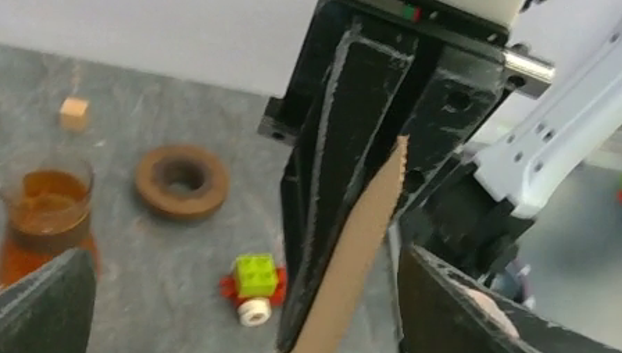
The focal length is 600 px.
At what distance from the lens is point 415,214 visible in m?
0.692

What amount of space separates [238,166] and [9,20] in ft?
1.203

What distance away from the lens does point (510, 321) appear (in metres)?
0.098

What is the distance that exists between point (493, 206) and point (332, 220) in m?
0.369

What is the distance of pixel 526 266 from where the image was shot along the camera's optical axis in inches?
27.59

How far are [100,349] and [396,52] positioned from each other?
416 millimetres

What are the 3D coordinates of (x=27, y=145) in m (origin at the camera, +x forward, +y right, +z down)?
(0.625, -0.309, -0.034)

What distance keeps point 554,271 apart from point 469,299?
66.4 centimetres

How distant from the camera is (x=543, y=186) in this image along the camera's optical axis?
530 millimetres

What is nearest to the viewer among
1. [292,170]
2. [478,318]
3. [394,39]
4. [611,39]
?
[478,318]

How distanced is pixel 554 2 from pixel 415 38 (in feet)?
2.198

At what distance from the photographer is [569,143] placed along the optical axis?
0.517 m

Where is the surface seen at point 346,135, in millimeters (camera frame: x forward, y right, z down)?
(197, 11, -13)

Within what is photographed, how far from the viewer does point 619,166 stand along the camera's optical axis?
91.1 centimetres

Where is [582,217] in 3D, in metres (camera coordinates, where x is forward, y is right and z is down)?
(0.803, 0.344, 0.053)

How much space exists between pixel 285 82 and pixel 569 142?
1.361 ft

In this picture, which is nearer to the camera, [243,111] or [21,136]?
[21,136]

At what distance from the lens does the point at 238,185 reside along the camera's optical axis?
0.672 metres

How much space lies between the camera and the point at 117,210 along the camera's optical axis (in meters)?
0.601

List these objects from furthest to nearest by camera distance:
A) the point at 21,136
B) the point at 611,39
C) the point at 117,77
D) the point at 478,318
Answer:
the point at 117,77, the point at 21,136, the point at 611,39, the point at 478,318

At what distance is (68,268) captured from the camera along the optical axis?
0.122 meters

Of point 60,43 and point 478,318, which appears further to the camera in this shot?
point 60,43

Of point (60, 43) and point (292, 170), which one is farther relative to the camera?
point (60, 43)
